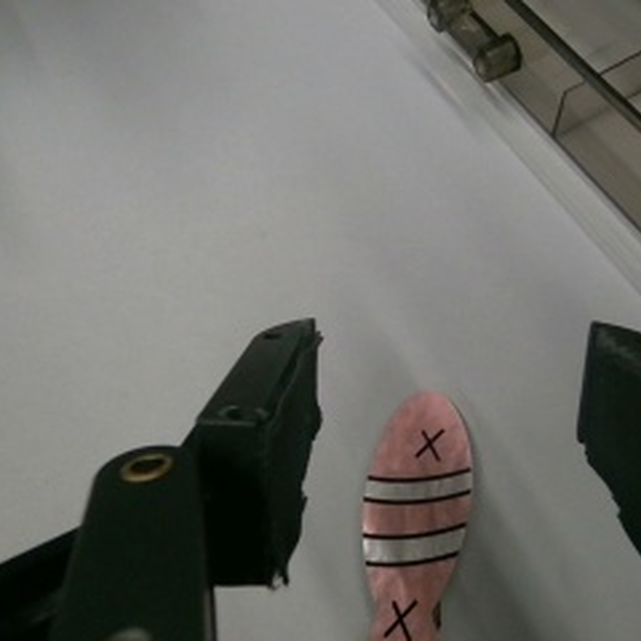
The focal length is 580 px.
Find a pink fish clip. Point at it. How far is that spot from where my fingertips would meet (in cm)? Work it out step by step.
Where the fingertips would meet: pixel (437, 354), depth ≈ 11.2 cm
Pink fish clip: pixel (417, 484), depth ≈ 12.6 cm
Ahead = object depth − fingertip depth = 12.6 − 11.2 = 1.4 cm
Right of the fingertips ≈ -0.3 cm
Down from the fingertips ≈ 2.9 cm
Total distance = √(ahead² + right² + down²) = √(1.4² + (-0.3)² + 2.9²) = 3.2 cm
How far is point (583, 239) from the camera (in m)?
0.157
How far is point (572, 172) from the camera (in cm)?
16.7
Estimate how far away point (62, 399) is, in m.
0.143
